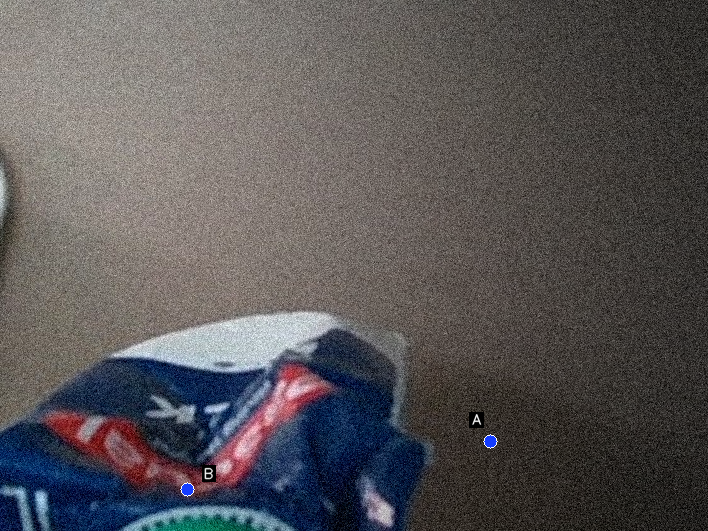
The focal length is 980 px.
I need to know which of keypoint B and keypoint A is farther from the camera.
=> Keypoint A.
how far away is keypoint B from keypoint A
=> 342 mm.
